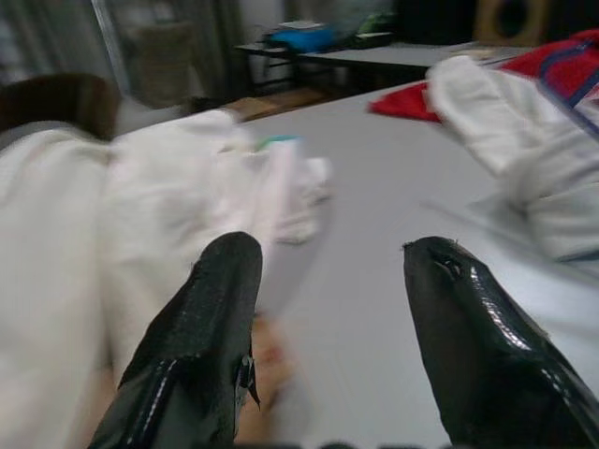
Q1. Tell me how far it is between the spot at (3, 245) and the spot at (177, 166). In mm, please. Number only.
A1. 115

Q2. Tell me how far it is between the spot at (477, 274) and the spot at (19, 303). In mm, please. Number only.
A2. 198

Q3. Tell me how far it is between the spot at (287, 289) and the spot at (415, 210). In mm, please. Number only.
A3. 158

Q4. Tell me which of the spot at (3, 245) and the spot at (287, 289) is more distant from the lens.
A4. spot at (287, 289)

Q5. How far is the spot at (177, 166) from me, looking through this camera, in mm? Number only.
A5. 273

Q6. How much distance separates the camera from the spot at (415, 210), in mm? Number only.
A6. 366

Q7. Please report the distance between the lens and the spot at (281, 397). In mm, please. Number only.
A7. 206

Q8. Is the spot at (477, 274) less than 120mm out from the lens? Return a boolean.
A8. True

